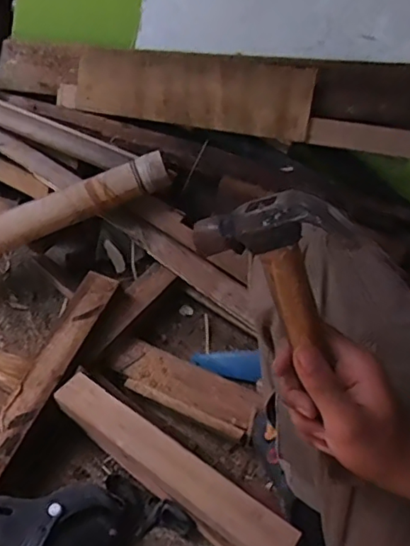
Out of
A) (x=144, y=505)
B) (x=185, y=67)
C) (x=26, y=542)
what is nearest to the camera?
(x=26, y=542)

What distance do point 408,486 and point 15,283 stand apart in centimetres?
84.6

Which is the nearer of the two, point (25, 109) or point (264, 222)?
point (264, 222)

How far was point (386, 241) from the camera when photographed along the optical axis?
91.6 centimetres

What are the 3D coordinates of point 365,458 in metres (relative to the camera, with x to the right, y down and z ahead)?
(0.105, 0.121, 0.362)

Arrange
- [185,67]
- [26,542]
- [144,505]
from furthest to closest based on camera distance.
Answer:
[185,67]
[144,505]
[26,542]

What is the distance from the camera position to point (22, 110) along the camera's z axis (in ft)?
3.299

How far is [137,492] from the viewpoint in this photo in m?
0.855

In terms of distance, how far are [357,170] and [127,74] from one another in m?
0.446

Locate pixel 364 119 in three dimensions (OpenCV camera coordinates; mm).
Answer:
(272, -263, 915)

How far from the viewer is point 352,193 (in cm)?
96.1

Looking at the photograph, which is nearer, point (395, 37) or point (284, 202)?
point (284, 202)

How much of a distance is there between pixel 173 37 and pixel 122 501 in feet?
2.676

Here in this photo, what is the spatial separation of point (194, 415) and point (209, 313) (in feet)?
0.620

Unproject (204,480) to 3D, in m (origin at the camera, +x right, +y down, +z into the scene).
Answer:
(-0.001, 0.282, 0.757)

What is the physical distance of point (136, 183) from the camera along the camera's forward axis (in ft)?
2.956

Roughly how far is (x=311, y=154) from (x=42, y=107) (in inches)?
20.34

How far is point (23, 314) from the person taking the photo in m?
0.999

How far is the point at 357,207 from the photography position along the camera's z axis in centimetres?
91.2

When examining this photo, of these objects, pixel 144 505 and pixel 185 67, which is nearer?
pixel 144 505

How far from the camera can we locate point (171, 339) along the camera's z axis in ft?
3.197

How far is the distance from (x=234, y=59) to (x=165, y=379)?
0.556 m

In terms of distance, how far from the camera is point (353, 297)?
47.4 centimetres
